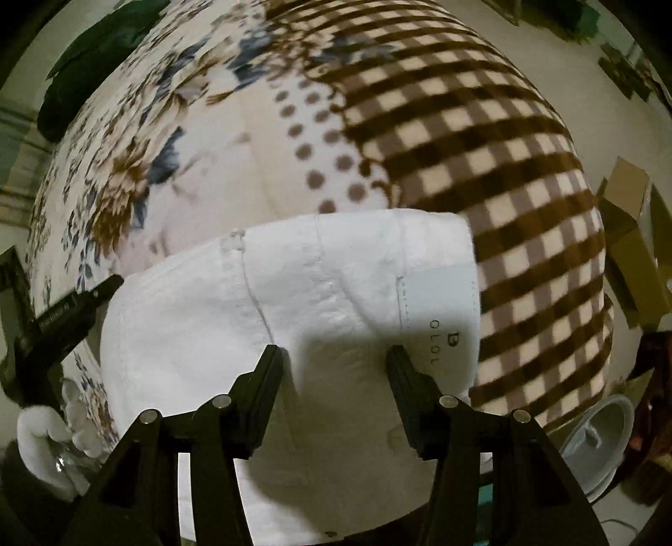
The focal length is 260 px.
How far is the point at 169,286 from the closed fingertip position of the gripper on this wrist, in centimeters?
10.5

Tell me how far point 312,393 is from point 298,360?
1.8 cm

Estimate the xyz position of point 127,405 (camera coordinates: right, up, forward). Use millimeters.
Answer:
(-172, -100, 146)

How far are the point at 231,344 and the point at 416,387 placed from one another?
0.093m

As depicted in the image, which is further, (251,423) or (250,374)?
(250,374)

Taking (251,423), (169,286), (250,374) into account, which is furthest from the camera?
(169,286)

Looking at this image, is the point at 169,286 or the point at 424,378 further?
the point at 169,286

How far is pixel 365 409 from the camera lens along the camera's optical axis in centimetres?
10.9

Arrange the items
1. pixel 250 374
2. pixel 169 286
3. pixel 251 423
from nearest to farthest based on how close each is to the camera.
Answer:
pixel 251 423
pixel 250 374
pixel 169 286

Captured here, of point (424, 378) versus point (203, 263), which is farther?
point (203, 263)

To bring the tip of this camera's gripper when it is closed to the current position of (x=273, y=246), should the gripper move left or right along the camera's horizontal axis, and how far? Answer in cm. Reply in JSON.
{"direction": "left", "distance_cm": 2.8}

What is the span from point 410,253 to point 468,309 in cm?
3.6

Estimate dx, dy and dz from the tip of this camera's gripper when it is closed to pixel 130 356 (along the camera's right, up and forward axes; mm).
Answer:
(-155, -17, 16)

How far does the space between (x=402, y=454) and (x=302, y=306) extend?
0.088 metres

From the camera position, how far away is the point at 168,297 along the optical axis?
0.429 feet

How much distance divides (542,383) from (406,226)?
11.7 centimetres

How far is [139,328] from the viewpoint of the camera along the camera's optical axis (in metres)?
0.142

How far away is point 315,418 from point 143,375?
0.437ft

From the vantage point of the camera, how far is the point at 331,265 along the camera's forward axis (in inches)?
4.35

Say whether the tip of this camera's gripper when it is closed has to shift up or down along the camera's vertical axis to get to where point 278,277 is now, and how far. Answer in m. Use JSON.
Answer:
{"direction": "up", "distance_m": 0.040}

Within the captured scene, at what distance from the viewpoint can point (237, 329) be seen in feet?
0.404

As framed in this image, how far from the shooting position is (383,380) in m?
0.109

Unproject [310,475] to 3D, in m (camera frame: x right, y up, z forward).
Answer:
(-0.012, -0.102, 0.111)

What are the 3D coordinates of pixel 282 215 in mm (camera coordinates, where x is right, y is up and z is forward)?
(-27, 38, 133)

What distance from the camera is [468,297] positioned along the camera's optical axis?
101mm

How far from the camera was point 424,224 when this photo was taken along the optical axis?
0.105 m

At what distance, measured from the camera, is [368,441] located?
0.352 ft
